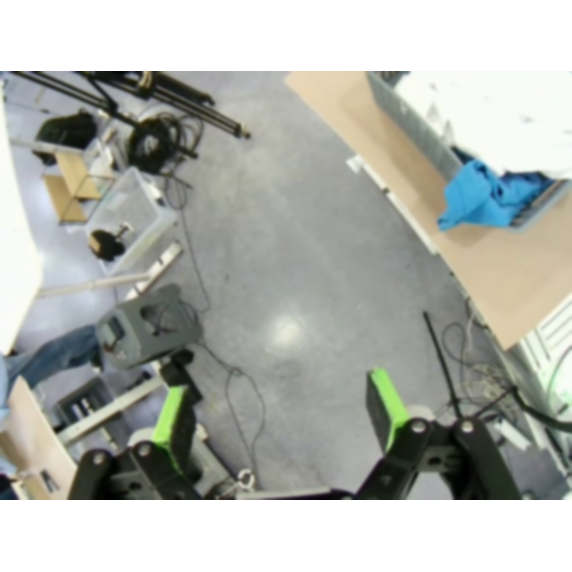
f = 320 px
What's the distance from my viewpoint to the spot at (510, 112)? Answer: 10.8 inches
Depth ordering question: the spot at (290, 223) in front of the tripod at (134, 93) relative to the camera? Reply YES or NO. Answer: NO
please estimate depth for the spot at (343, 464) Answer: 59.1 inches
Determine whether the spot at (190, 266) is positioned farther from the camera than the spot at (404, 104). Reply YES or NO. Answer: YES
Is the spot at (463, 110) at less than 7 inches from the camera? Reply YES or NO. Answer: NO
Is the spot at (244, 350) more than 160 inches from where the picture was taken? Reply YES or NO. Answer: NO
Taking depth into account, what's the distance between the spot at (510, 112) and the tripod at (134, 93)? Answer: 39.9 inches
